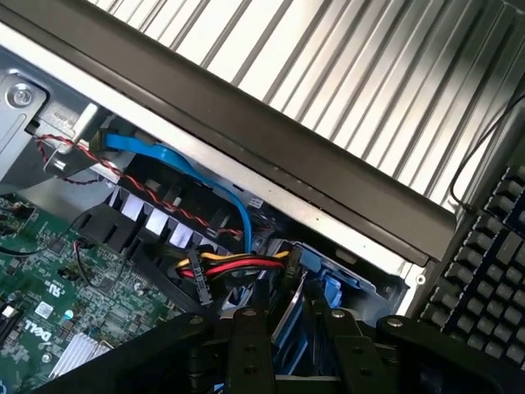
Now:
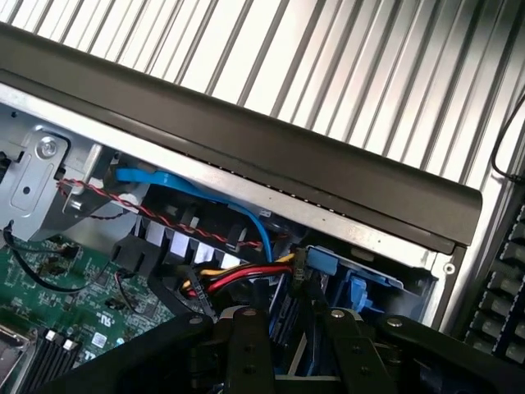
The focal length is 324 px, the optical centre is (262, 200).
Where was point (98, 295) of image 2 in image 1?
[50, 262]
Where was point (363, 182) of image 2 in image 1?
[359, 190]
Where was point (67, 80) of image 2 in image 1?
[70, 29]
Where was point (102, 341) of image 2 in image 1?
[47, 312]
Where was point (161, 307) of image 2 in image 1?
[119, 283]
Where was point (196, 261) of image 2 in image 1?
[171, 241]
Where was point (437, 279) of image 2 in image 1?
[408, 287]
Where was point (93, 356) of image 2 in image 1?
[36, 328]
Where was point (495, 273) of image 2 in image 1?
[438, 288]
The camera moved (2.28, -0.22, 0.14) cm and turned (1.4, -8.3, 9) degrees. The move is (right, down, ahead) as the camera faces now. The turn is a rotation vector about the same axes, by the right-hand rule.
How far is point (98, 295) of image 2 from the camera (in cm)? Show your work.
In image 1: (50, 262)
Lens distortion: small
With the camera's turn undone = (50, 262) rotated by (-1.4, 8.3, -9) degrees = (122, 292)
Parallax in x = 122 - 98 = 24 px
Pixels from centre = 122 - 262 = -140 px
Depth = (focal length * move right - pixels from centre * move ahead) / parallax = (324 * 2.28 - (-140) * 0.14) / 24 = (738.72 - (-19.6)) / 24 = 758.32 / 24 = 31.6 cm
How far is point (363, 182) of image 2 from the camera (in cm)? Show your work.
In image 1: (359, 190)
Lens distortion: small
With the camera's turn undone = (359, 190) rotated by (-1.4, 8.3, -9) degrees = (410, 178)
Parallax in x = 410 - 363 = 47 px
Pixels from centre = 410 - 262 = 148 px
Depth = (focal length * move right - pixels from centre * move ahead) / parallax = (324 * 2.28 - 148 * 0.14) / 47 = (738.72 - 20.72) / 47 = 718 / 47 = 15.3 cm
